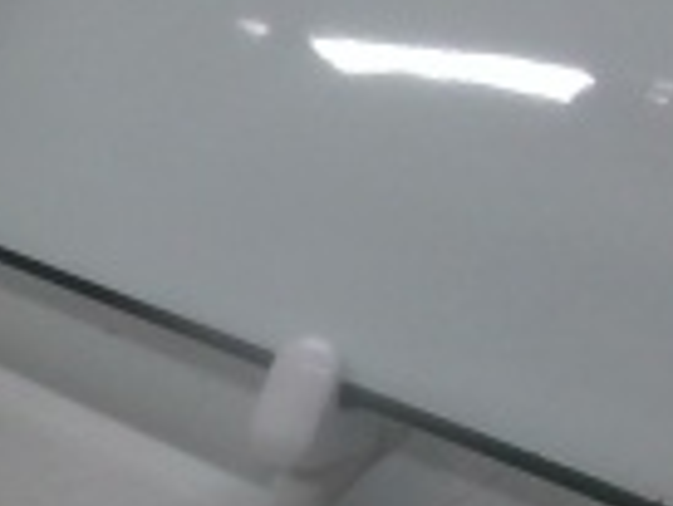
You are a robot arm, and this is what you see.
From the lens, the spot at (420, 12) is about 7.5in away.
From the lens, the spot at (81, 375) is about 8.9in away.
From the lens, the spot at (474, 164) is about 7.1in away.
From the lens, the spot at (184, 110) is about 8.1in away.
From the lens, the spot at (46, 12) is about 8.8in away.
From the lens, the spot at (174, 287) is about 7.8in away.
